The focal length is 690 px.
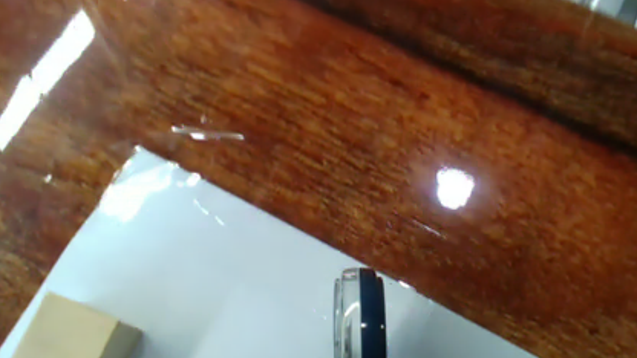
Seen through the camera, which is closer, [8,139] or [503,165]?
[503,165]

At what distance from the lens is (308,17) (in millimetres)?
333

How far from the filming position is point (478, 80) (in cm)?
31.6

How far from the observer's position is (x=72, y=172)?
1.030ft

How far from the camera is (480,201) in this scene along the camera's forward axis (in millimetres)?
296

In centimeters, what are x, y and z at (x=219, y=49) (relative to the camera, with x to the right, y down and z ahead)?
(-4.6, -6.1, 33.0)

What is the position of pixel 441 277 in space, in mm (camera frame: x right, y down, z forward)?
(52, 41, 286)

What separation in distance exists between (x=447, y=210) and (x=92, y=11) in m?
0.194

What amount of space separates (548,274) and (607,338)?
0.034 meters

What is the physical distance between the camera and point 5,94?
0.329 metres

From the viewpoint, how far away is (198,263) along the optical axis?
296 millimetres

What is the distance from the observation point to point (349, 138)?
12.21 inches

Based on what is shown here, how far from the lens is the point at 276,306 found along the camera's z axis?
11.31 inches

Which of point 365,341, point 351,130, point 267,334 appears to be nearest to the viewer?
point 365,341

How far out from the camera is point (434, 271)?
28.7cm

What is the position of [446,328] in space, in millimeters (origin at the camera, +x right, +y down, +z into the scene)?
(52, 61, 279)

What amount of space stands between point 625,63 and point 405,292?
0.150 meters

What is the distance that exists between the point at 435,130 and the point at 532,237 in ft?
0.209

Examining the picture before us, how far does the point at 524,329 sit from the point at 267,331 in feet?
0.345

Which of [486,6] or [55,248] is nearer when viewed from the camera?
[55,248]

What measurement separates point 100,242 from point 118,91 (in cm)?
7.1

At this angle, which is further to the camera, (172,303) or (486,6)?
(486,6)

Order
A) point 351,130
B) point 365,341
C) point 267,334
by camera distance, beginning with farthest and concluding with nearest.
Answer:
1. point 351,130
2. point 267,334
3. point 365,341
